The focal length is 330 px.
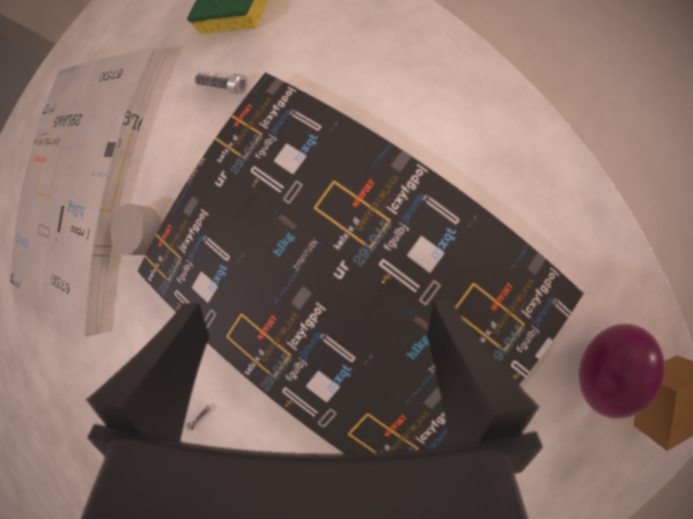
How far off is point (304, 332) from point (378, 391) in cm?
5.4

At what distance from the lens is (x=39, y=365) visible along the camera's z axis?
25.2 cm

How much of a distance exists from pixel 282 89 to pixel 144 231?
13.3 centimetres

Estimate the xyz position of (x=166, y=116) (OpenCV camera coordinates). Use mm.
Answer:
(-142, -115, 221)

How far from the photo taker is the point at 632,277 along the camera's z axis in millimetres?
166

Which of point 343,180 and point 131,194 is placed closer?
point 343,180

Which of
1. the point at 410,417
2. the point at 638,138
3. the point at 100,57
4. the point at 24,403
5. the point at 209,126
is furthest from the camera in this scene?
the point at 638,138

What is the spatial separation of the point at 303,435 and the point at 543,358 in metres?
0.163

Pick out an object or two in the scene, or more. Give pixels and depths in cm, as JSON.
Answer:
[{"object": "bolt", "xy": [197, 419], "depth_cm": 20.8}, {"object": "ball", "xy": [621, 371], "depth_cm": 12.3}, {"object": "block", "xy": [677, 403], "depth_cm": 11.8}, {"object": "cylinder", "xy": [134, 229], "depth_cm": 20.0}, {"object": "book", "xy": [345, 271], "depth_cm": 18.1}]

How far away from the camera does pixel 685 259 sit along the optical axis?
2.157ft

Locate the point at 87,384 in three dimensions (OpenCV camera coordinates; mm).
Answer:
(-248, 119, 235)

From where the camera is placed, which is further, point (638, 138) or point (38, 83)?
point (638, 138)

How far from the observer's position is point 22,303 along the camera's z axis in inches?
10.14

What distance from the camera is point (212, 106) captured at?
0.214 m

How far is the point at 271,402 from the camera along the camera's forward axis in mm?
204

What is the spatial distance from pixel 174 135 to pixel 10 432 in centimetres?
54.4

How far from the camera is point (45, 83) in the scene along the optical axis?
0.860 ft

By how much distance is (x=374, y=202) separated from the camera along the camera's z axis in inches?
7.04
